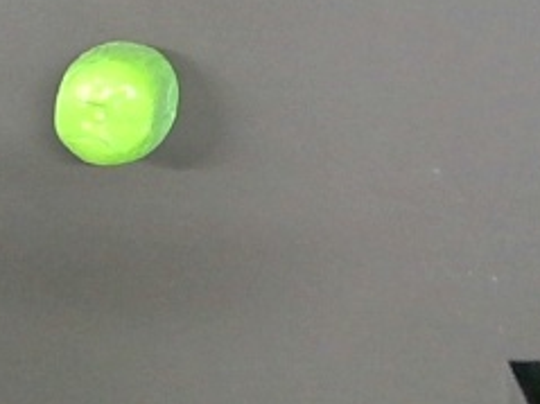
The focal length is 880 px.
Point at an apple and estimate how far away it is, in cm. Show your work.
Location: (116, 107)
Endpoints: (116, 41), (116, 165)
Size in pixels = 165 - 41 = 124 px
Actual size: about 7.7 cm
Distance from the camera = focal length * actual size / size in pixels = 880 * 7.7 / 124 = 54.6 cm
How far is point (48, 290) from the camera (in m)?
0.603
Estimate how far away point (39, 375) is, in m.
0.616
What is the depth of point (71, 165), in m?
0.586
